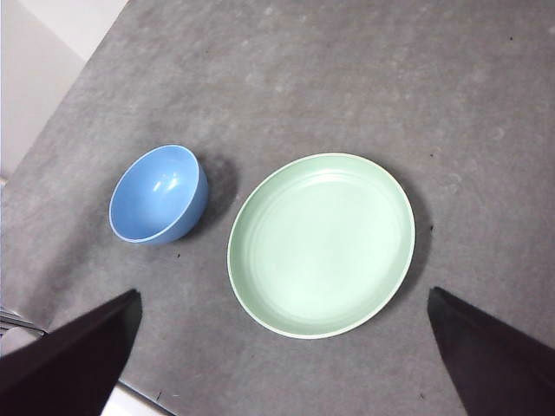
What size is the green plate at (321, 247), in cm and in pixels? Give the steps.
Actual size ≈ 19.7 cm
Edge pixels: (251, 315), (390, 176)
Apparent size = √((390 - 251)² + (315 - 176)²) = 197 px
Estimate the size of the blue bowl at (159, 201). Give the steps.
Actual size ≈ 13.0 cm
Edge pixels: (120, 238), (197, 160)
Apparent size = √((197 - 120)² + (238 - 160)²) = 110 px
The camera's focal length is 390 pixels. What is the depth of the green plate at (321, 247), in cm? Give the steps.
Depth = focal length · actual size / apparent size = 390 · 19.7 / 197 = 39.0 cm
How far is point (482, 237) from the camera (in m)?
0.35
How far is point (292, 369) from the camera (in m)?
0.37
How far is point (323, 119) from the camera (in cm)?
49.1
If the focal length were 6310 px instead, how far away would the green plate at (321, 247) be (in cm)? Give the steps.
Depth = focal length · actual size / apparent size = 6310 · 19.7 / 197 = 631.0 cm
